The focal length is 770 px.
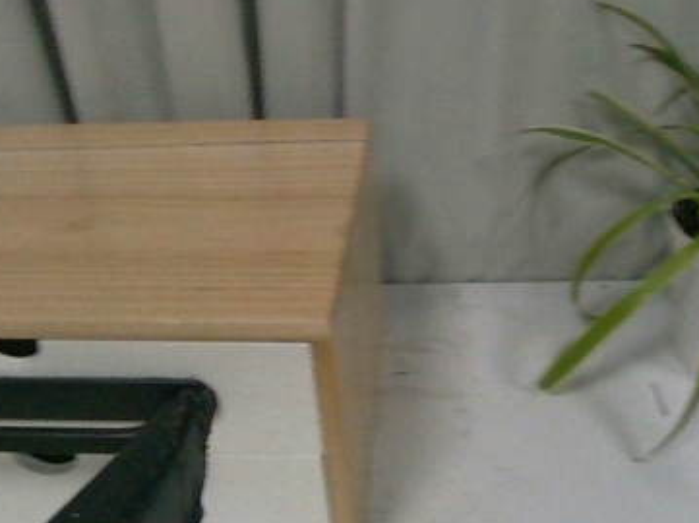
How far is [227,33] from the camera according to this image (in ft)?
1.941

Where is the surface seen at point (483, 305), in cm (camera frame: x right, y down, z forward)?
(12.5, 4.0, 71.7)

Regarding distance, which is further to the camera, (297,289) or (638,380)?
(638,380)

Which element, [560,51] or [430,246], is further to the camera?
[430,246]

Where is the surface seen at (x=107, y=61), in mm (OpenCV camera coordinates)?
(-194, -161, 617)

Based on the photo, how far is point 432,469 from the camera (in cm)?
56.3

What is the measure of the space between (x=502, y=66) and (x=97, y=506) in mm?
580

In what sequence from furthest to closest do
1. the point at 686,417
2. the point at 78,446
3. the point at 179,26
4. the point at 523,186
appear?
the point at 523,186
the point at 179,26
the point at 686,417
the point at 78,446

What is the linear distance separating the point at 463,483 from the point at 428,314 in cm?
19.6

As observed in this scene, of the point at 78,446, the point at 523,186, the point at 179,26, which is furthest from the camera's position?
the point at 523,186

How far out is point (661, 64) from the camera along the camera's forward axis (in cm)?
59.5

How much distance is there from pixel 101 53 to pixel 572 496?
1.594ft

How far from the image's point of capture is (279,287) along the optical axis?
40.0cm

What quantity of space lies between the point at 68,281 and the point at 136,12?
0.904 feet

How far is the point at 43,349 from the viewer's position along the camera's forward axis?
40.2 centimetres

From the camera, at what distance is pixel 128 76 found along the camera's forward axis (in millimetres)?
630

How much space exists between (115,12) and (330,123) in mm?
190

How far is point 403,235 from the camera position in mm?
717

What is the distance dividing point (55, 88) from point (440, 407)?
0.410 metres

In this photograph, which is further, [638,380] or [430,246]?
[430,246]

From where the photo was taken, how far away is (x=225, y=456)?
0.430 m

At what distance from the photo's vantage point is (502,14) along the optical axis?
585 mm

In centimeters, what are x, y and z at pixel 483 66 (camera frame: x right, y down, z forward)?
(10.8, -15.7, 61.2)
